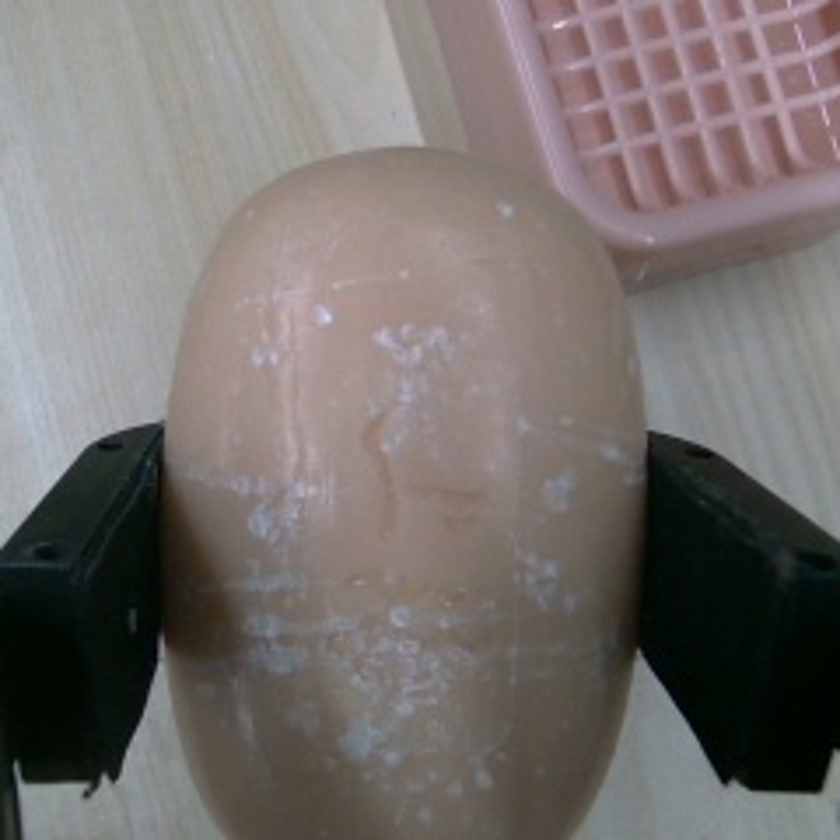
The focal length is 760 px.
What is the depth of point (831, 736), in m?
0.07
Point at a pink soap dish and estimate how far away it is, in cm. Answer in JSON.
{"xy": [722, 120], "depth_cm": 15.4}
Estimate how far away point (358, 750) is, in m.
0.07
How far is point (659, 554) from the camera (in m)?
0.08
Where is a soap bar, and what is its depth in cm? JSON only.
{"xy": [404, 502], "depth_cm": 6.8}
